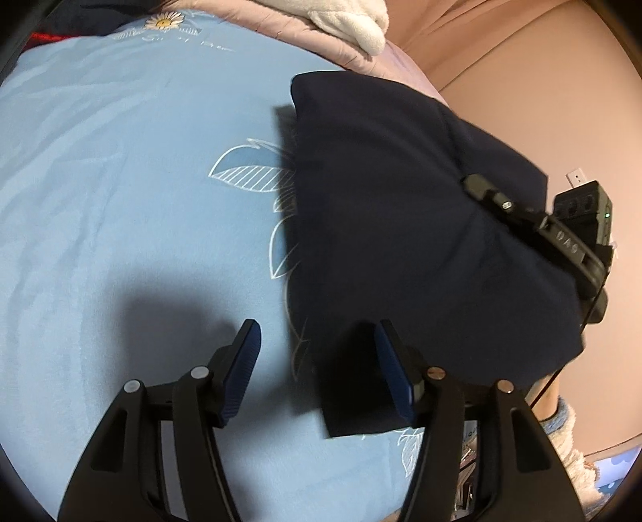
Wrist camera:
Say which is nearer to the lens: the spot at [201, 175] or the spot at [169, 429].
Answer:
spot at [169, 429]
Looking at this photo, is the spot at [301, 319] or the spot at [159, 320] farther from where the picture was taken?
Answer:
spot at [301, 319]
Not the pixel distance, the real one: how far is the spot at [299, 293] from the spot at [201, 175]? Answer in mm. Leave out the unit.
Answer:
121
Compare the spot at [299, 293] with the spot at [214, 253]: which one is closer to the camera?
Answer:
spot at [214, 253]
Report the depth value at the spot at [115, 252]. Answer in mm. Leave out the unit.
Answer:
115
